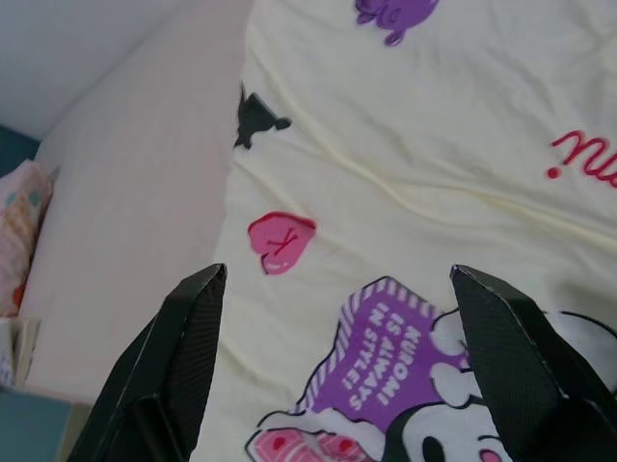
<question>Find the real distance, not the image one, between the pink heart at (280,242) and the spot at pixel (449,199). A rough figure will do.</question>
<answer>0.16 m</answer>
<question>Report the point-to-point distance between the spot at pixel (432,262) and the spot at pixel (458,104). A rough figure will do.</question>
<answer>0.12 m</answer>
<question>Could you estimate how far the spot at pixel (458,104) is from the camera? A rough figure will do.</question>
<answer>0.29 m</answer>
